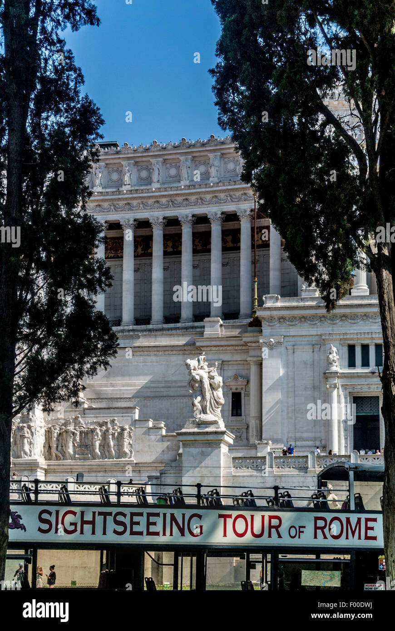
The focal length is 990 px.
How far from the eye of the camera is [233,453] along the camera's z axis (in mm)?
49344

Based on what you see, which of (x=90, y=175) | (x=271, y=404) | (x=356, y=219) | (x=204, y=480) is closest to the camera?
(x=356, y=219)

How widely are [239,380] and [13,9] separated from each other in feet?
122

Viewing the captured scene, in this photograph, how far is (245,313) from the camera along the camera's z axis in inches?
2805

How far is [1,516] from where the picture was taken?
2280 cm

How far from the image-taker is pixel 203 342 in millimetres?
62219

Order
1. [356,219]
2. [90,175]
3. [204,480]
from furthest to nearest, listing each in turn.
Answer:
[90,175] > [204,480] > [356,219]

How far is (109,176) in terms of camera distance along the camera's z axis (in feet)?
256

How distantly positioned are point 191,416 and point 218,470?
20.3 metres

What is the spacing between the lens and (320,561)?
25562 millimetres

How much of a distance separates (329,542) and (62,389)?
809 centimetres

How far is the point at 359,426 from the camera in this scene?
56031mm

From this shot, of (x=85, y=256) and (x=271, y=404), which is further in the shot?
(x=271, y=404)

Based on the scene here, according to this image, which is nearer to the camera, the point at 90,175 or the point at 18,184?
the point at 18,184

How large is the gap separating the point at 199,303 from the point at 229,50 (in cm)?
5318

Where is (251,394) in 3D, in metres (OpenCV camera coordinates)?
(3.27, 4.79, 59.94)

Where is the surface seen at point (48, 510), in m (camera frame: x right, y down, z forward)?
(-3.85, 5.03, 25.50)

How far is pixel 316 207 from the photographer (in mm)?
25188

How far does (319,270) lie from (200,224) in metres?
53.3

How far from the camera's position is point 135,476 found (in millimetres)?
48250

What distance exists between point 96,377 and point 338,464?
2947 centimetres

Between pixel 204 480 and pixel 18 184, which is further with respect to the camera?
pixel 204 480

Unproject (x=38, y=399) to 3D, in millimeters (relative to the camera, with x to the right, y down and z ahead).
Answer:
(-4078, 2164, 25328)
